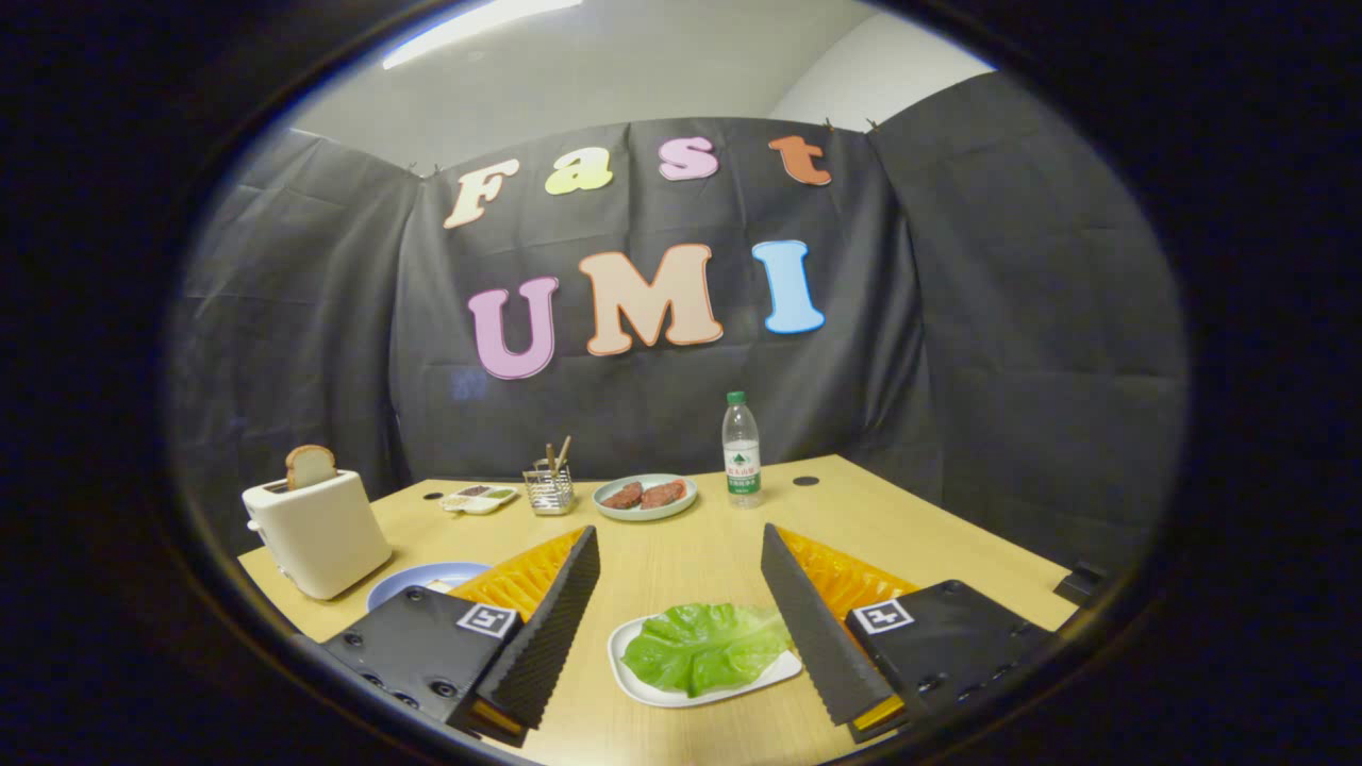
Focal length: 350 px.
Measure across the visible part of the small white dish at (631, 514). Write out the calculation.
Real span: about 20.6 cm
Opposite edges: (594, 503), (697, 491)
Span in pixels = sqrt((697 - 594)^2 + (503 - 491)^2) = 104 px
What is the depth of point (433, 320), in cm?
90.2
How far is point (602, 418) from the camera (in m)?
0.96
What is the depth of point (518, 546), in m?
0.48
